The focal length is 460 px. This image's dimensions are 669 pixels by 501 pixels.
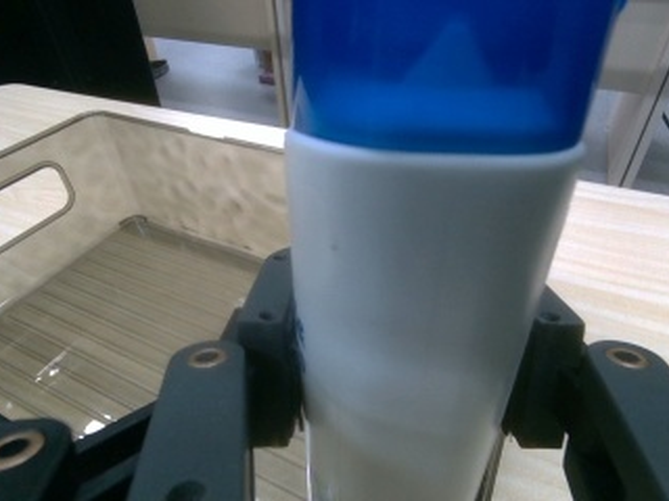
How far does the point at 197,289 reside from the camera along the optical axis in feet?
0.866

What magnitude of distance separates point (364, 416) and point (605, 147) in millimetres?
1898

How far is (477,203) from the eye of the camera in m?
0.052

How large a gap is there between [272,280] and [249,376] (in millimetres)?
22

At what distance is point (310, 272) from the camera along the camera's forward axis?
0.210 feet

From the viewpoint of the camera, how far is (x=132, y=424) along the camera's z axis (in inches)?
2.62

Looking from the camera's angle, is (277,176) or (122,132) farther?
(122,132)

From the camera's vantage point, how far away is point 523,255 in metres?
0.057

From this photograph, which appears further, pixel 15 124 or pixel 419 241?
pixel 15 124

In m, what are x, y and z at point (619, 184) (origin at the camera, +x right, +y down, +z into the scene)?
(0.905, -0.209, 1.409)

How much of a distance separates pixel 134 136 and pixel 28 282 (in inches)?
4.06

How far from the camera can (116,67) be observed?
127.5 centimetres

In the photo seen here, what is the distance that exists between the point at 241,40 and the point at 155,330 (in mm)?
1584

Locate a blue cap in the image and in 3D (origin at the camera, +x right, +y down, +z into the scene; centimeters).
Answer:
(444, 86), at (1.2, -1.7, 4.7)

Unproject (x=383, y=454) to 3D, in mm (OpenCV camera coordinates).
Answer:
(8, 34, 75)

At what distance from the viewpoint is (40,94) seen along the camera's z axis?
1.681 feet

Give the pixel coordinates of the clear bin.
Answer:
[61,259]

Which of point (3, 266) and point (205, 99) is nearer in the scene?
point (3, 266)

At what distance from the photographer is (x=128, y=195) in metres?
0.302
